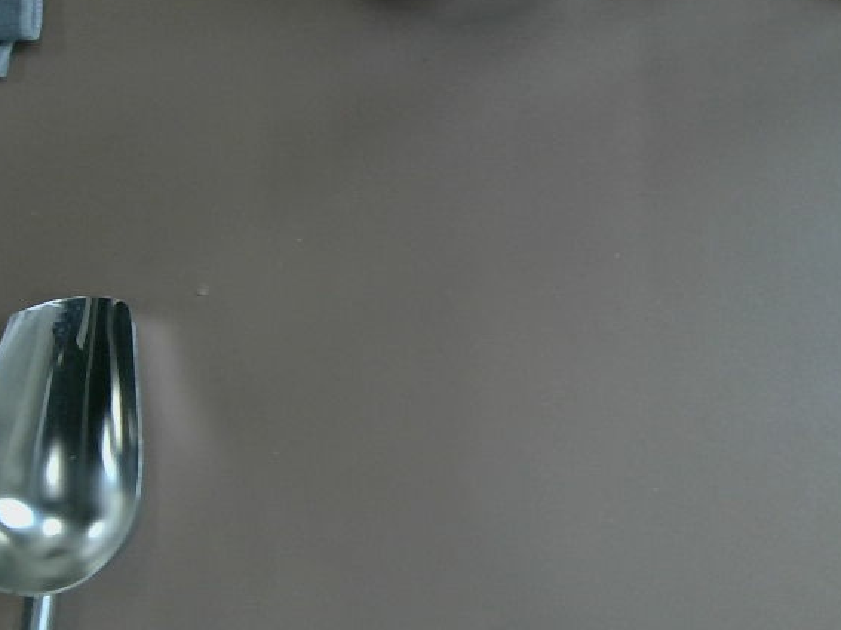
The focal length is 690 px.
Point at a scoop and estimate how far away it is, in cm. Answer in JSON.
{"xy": [46, 478], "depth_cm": 34.1}
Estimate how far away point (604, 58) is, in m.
0.365
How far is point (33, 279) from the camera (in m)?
0.382
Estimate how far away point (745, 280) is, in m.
0.353
